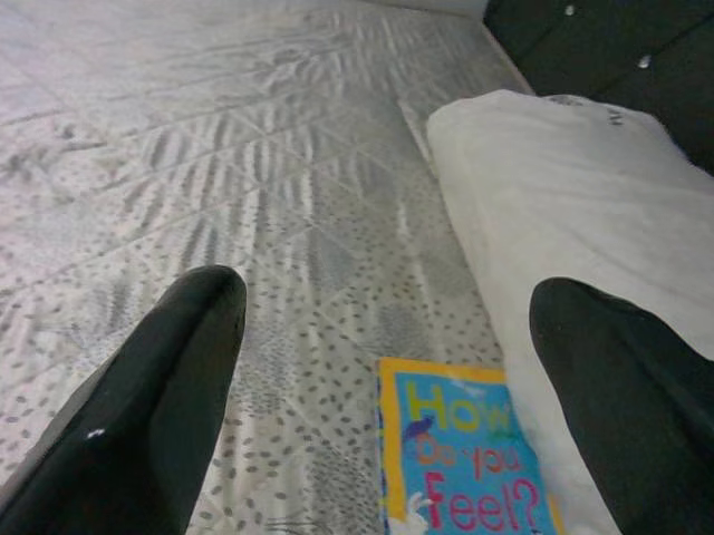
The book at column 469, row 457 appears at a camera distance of 41.9 centimetres.
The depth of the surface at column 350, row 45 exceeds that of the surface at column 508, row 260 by 52.1 centimetres.
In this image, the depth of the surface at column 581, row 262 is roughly 43.5 centimetres.
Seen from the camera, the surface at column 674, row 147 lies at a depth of 58.6 centimetres.
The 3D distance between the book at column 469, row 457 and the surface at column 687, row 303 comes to 23.3 centimetres.
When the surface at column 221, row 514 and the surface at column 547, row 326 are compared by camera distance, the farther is the surface at column 221, row 514.
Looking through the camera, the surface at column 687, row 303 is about 38.8 centimetres away.
